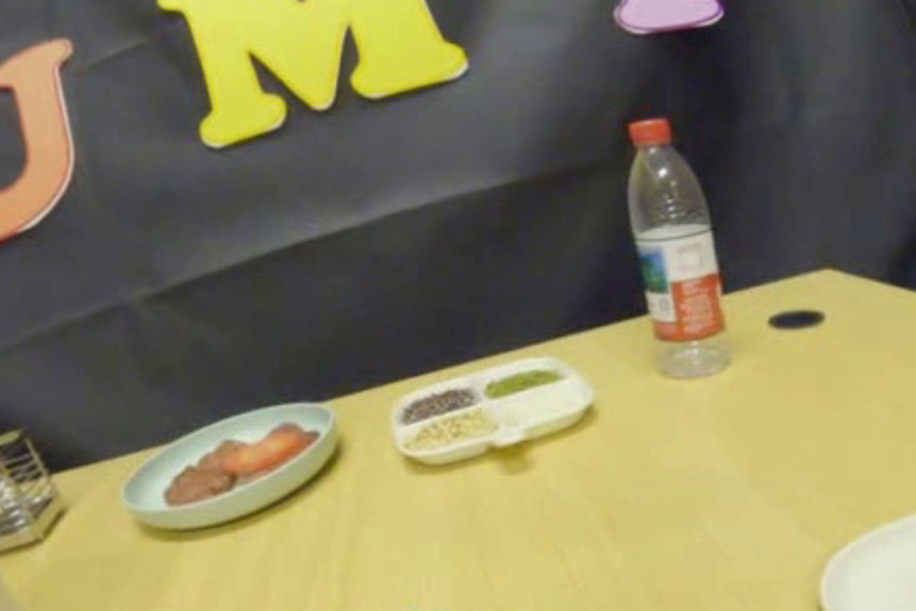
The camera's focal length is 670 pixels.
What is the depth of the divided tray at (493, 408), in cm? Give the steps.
Real size ≈ 16.6 cm
Edges: (394, 438), (587, 382)
Size in pixels = sqrt((587 - 394)^2 + (438 - 382)^2) = 201 px
Distance from the camera = focal length * real size / size in pixels = 670 * 16.6 / 201 = 55.3 cm
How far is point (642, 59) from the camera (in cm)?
74.6
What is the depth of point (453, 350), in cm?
85.8
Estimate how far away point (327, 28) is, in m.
0.728
